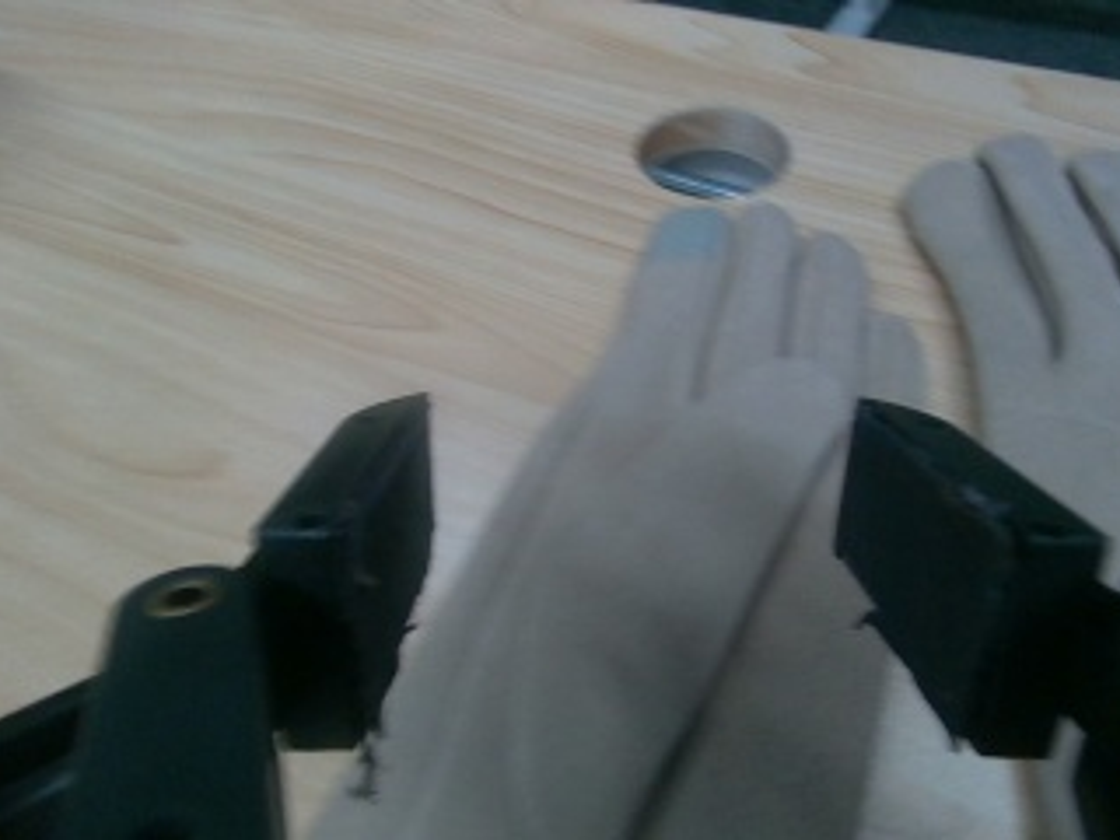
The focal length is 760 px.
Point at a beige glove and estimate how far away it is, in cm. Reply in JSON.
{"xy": [638, 684], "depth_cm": 13.4}
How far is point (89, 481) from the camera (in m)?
0.189
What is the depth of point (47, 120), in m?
0.293
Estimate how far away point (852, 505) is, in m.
0.097
